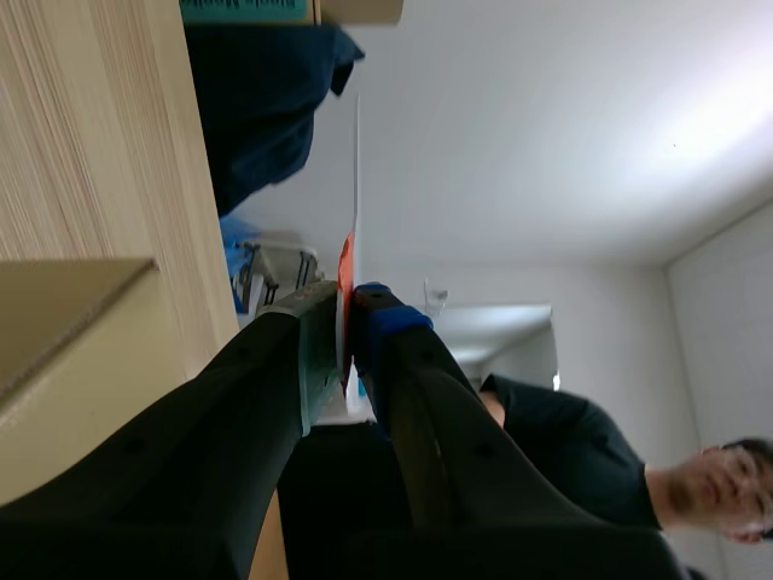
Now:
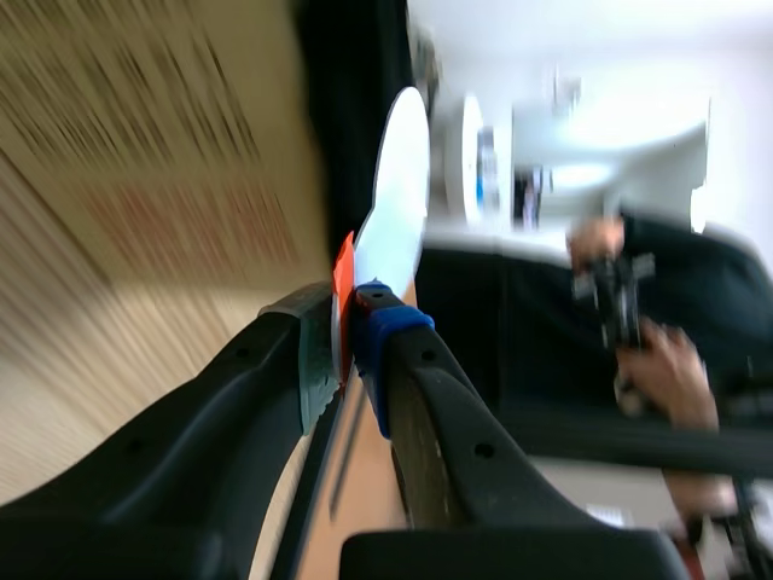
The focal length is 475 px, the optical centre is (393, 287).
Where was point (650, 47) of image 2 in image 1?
[499, 264]
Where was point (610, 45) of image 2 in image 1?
[467, 262]
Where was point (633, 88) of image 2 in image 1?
[490, 296]
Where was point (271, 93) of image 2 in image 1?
out of view
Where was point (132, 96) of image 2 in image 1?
out of view
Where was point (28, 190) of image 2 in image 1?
out of view
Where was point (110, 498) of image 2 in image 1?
on the gripper
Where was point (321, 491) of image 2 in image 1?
out of view
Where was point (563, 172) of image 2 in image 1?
hidden
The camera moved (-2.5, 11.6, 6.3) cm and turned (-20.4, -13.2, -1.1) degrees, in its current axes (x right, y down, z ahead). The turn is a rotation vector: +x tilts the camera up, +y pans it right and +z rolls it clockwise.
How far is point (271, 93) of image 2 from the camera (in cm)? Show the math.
Match in image 1: out of view, so can't triangulate
Estimated depth ≈ 10.4 cm
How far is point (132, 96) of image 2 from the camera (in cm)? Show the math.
Match in image 1: out of view, so can't triangulate
Estimated depth ≈ 11.5 cm
